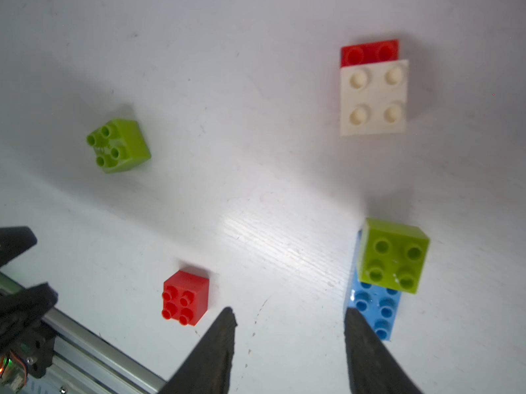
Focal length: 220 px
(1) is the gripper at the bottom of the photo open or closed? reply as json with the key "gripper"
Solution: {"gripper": "open"}
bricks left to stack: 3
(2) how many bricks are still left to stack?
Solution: there are 3 bricks left to stack.
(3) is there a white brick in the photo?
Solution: yes, there is
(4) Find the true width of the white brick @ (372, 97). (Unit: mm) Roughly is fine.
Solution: 31 mm
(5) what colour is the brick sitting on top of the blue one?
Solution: lime green
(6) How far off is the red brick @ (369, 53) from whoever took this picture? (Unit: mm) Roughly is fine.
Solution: 121 mm
